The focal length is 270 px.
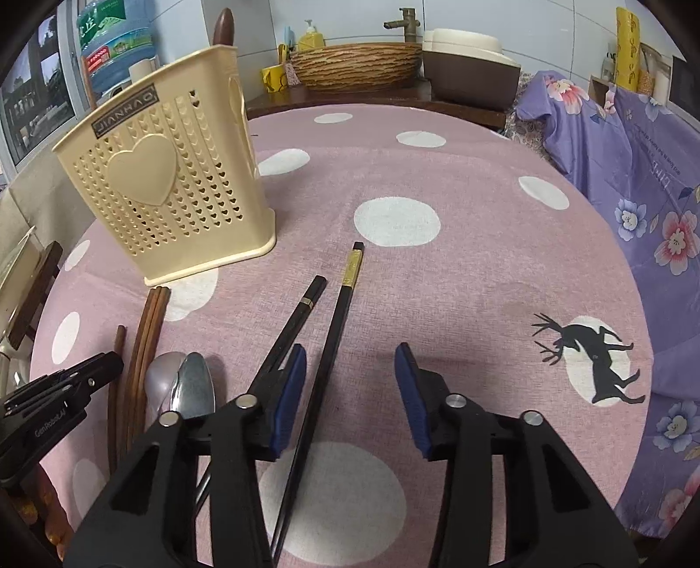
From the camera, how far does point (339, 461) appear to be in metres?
0.11

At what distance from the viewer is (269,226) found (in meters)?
0.20

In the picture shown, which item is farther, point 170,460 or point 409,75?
point 409,75

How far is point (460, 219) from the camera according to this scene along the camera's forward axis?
8.22 inches

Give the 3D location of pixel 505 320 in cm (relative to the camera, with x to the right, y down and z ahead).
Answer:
(9.5, 2.3, 14.6)

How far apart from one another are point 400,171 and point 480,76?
396mm

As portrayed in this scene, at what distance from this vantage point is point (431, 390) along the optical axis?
8.3 centimetres

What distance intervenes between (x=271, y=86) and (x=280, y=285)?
95.1 cm

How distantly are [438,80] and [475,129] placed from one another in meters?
0.21

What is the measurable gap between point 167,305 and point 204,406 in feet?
0.34

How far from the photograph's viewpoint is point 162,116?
0.332 ft

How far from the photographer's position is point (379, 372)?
13.6 centimetres

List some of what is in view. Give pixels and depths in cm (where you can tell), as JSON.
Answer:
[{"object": "woven basin", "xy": [355, 66], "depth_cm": 48.8}, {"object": "yellow mug", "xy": [274, 79], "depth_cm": 73.9}, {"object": "purple floral cloth", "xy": [648, 197]}, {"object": "table", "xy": [481, 245], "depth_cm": 18.8}]

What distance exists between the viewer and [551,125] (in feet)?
1.27

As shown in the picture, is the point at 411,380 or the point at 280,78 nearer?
the point at 411,380

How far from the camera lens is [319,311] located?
0.16 meters

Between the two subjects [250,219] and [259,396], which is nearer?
[259,396]

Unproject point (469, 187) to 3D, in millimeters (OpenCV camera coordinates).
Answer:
(119, -96, 240)
